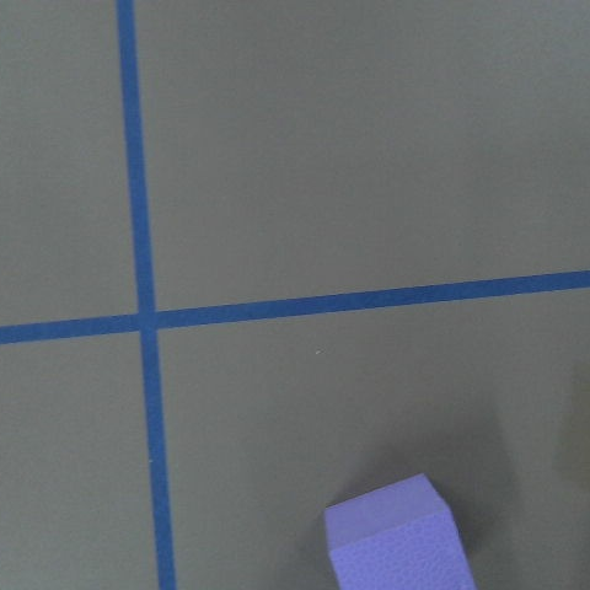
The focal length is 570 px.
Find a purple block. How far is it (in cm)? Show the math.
Position in the image: (393, 540)
Opposite edges: (335, 568), (456, 528)
Size in the image = √((456 - 335)² + (568 - 528)²) = 127 px
Actual size ≈ 6.1 cm
Distance from the camera = focal length · actual size / size in the image = 570 · 6.1 / 127 = 27.4 cm
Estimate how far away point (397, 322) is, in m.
0.334
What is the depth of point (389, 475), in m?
0.334
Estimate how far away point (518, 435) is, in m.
0.335
